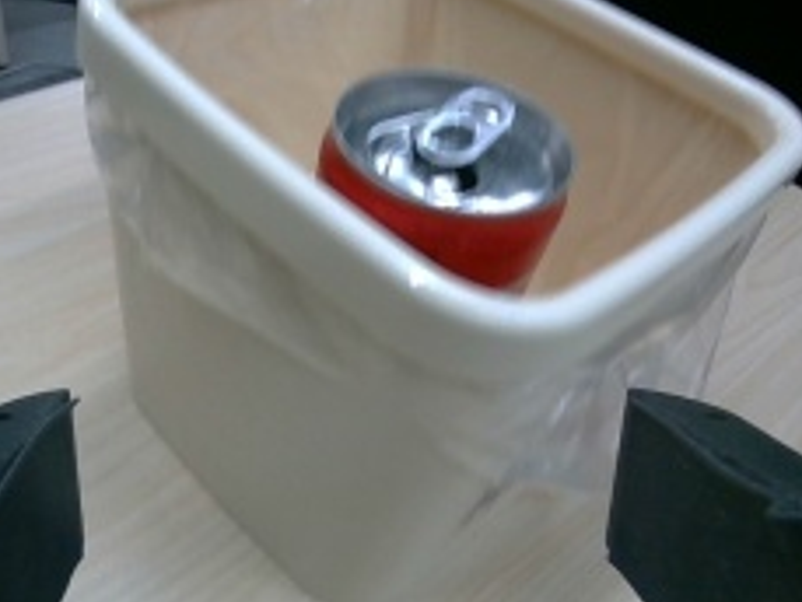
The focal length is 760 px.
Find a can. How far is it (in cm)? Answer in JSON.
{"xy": [446, 155], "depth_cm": 16.2}
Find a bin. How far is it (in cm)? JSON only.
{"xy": [379, 400], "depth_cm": 17.0}
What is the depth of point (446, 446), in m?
0.171
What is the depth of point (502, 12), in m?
0.260
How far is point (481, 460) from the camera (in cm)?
17.5
